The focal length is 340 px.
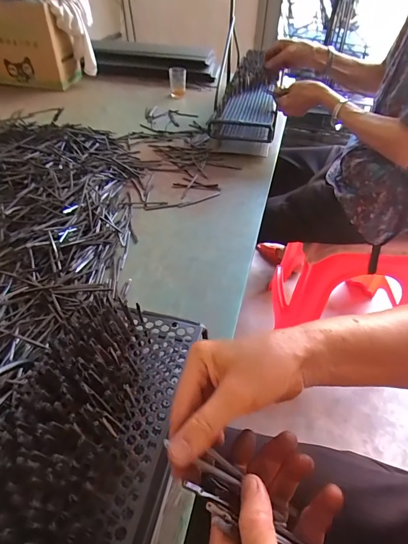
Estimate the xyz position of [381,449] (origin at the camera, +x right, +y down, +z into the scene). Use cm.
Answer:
(50.1, 50.1, 96.9)

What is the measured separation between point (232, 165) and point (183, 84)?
1.697 feet

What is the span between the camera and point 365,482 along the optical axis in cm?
36.3

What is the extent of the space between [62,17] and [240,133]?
768 millimetres

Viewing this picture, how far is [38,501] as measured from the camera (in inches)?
8.82

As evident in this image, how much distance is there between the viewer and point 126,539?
23.4cm

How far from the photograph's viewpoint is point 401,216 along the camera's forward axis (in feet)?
2.432

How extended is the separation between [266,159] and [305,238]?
0.214 meters

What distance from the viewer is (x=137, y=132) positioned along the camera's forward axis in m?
0.956

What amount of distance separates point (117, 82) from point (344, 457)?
1352 millimetres

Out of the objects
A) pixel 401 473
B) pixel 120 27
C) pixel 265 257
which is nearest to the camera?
pixel 401 473

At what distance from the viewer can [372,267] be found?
867mm

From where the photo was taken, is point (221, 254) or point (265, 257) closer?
point (221, 254)

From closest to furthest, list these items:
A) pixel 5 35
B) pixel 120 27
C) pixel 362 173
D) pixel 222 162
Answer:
pixel 362 173, pixel 222 162, pixel 5 35, pixel 120 27

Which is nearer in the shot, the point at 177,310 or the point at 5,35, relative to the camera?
the point at 177,310

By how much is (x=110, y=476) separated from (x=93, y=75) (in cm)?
134.7

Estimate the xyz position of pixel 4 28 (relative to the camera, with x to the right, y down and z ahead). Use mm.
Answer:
(-640, -783, 1103)

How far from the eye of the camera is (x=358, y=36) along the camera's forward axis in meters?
2.252

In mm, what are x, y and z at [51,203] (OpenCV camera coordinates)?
(-269, -121, 605)

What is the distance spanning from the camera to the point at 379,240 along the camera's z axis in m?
0.789

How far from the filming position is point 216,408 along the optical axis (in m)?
0.225

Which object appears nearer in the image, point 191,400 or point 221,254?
point 191,400

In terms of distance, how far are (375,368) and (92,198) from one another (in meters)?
0.530
